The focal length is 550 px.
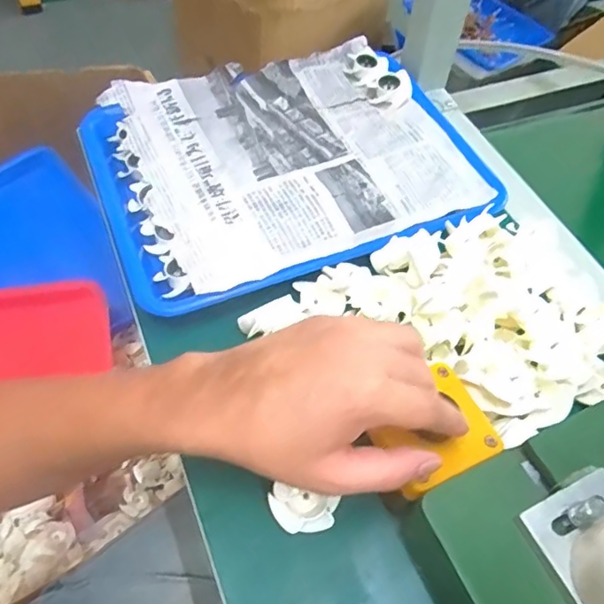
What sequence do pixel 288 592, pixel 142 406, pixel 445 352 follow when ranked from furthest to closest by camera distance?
pixel 445 352
pixel 288 592
pixel 142 406

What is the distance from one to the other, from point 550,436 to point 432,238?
0.17 metres

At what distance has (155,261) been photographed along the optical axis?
450mm

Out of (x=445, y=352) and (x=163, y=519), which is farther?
(x=163, y=519)

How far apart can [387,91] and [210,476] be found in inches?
16.15

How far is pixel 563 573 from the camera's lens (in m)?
0.28

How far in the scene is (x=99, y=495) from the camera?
0.75 meters

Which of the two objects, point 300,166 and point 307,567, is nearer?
point 307,567

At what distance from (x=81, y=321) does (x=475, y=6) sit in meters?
1.23

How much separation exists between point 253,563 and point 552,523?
17.7 cm

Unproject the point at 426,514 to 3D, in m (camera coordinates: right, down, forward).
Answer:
(0.070, 0.119, 0.307)

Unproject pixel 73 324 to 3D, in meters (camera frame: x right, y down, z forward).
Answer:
(-0.331, 0.033, 0.797)

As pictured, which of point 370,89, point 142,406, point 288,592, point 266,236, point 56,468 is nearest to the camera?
point 142,406

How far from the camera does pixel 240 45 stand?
136.4 centimetres

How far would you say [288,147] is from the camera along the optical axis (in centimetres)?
51.3

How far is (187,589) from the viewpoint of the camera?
49.2 cm

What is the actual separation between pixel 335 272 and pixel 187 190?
0.490 ft

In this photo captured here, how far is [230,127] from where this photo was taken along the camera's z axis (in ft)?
1.73

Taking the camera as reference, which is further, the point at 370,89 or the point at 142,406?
the point at 370,89

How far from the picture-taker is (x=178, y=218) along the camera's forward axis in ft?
1.50

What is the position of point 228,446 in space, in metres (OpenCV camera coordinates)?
(-0.035, 0.070, 0.266)

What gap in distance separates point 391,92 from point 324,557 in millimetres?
436

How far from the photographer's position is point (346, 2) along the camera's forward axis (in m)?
1.44
